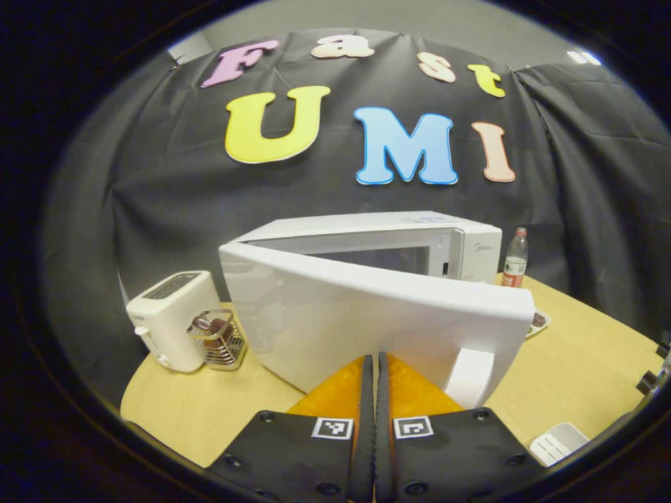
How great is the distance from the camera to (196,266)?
0.656 metres

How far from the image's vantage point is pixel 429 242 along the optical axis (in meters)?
0.315

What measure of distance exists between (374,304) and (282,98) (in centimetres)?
80.2

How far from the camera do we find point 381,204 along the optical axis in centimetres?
68.5

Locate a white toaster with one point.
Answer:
[169, 320]

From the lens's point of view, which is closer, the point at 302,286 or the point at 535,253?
the point at 302,286

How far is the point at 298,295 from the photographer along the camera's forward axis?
19.1 centimetres

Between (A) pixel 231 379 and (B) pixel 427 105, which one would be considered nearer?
(A) pixel 231 379

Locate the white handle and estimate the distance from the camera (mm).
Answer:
(470, 376), 89 mm

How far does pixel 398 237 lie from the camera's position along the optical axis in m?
0.311

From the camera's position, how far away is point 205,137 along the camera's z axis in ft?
1.871

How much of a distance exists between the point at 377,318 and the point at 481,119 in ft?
3.264

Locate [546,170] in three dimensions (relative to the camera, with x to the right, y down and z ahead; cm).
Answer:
(100.3, -47.7, 65.0)

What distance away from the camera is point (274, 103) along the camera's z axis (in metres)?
0.583

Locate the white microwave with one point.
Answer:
[414, 241]

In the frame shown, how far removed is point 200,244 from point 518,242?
0.961 m

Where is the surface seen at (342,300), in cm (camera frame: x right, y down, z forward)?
(0.4, 4.0, 15.9)

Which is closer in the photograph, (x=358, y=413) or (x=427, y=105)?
(x=358, y=413)

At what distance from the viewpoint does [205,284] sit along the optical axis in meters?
0.473

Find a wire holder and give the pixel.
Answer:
(218,340)

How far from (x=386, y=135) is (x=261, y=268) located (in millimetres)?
654
